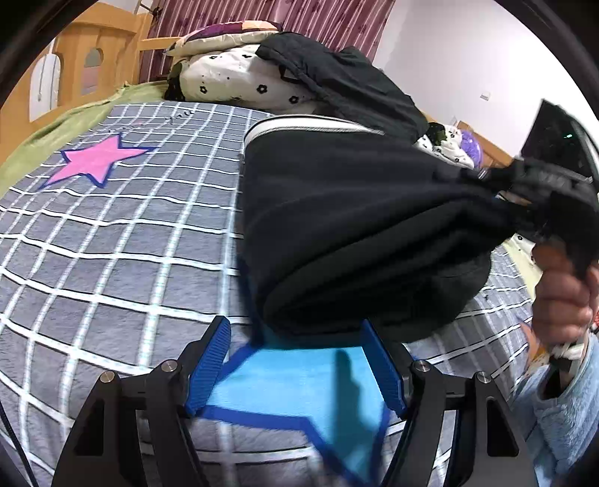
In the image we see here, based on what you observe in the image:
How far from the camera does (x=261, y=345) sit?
4.64 inches

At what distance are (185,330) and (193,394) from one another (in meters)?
0.051

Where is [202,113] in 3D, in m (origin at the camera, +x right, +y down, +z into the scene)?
(-0.198, -0.313, 0.389)

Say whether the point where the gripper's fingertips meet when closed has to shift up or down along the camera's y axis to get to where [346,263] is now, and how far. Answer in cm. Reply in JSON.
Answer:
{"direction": "up", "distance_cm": 3.3}

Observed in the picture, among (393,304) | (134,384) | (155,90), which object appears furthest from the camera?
(155,90)

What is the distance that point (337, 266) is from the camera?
0.306 feet

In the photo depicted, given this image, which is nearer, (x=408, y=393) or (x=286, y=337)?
(x=408, y=393)

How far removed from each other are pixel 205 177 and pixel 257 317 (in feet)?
0.575

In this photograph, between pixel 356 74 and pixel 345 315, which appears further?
pixel 356 74

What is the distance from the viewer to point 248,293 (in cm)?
14.1

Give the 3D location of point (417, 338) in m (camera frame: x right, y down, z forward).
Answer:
(0.095, 0.061, 0.153)

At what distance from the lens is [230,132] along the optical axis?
355 millimetres

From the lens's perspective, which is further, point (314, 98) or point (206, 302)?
point (314, 98)

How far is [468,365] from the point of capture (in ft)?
0.478

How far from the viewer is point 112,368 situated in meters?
0.076

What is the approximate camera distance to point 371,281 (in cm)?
9.8

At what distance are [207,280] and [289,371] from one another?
74 millimetres

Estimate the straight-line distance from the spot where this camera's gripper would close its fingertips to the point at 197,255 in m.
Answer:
0.080

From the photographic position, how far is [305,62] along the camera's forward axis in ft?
1.303

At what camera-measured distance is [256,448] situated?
7.6 cm

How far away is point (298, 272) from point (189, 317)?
0.069 m

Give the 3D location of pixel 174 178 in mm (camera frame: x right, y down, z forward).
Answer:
(-130, -88, 212)

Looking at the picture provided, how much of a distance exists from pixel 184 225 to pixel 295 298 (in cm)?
12.0

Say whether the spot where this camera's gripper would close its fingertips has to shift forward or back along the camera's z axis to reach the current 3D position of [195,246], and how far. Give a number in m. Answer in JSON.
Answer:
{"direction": "forward", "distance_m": 0.024}

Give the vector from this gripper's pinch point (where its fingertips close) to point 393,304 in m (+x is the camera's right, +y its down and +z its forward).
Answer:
(0.063, -0.006, 0.006)

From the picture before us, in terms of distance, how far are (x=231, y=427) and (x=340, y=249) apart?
3.68 inches

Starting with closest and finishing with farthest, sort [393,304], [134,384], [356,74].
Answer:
[134,384] < [393,304] < [356,74]
